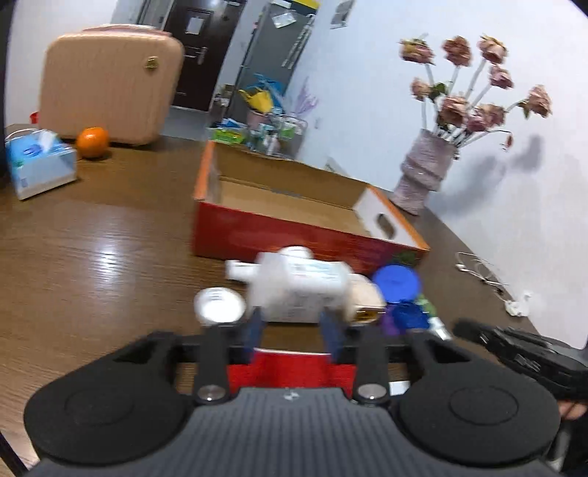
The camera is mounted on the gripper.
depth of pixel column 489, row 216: 67 cm
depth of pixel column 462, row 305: 43 cm
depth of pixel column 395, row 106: 114 cm
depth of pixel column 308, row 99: 212 cm
